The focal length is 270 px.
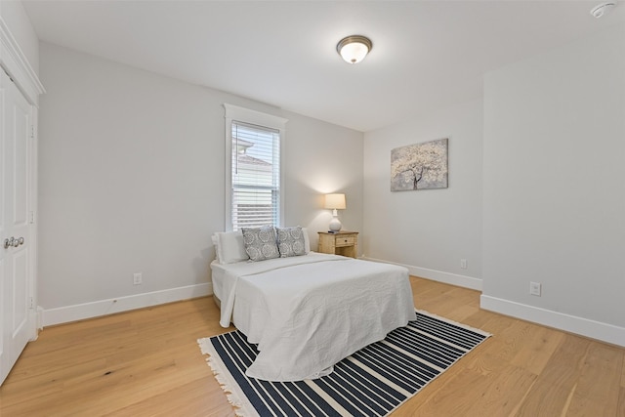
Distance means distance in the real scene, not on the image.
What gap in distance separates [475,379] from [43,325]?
3518 mm

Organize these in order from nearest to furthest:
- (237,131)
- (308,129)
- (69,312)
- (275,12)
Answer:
(275,12), (69,312), (237,131), (308,129)

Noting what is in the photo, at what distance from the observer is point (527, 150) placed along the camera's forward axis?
103 inches

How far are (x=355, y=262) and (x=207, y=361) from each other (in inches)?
61.6

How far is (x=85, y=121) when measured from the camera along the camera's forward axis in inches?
102

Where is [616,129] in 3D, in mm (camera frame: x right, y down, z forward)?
(2489, -647, 2170)

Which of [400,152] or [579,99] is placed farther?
[400,152]

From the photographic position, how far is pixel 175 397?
60.2 inches

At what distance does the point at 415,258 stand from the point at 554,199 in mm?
2130

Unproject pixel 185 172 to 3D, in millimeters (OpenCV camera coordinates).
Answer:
(-1510, -428, 3143)

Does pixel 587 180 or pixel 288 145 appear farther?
pixel 288 145

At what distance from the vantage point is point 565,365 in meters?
1.86

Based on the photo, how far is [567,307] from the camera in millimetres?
2385

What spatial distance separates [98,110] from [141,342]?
225 cm

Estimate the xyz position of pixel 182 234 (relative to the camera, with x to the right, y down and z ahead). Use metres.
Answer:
(-1.54, 0.31, 3.12)

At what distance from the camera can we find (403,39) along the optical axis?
233cm

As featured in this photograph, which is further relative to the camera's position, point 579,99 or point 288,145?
point 288,145

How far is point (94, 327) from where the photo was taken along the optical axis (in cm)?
240

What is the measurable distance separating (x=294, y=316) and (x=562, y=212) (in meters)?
2.58

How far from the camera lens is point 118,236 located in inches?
108

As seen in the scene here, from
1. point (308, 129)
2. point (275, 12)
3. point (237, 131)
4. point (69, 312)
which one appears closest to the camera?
point (275, 12)

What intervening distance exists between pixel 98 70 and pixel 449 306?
447 centimetres

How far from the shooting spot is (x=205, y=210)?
3.29m
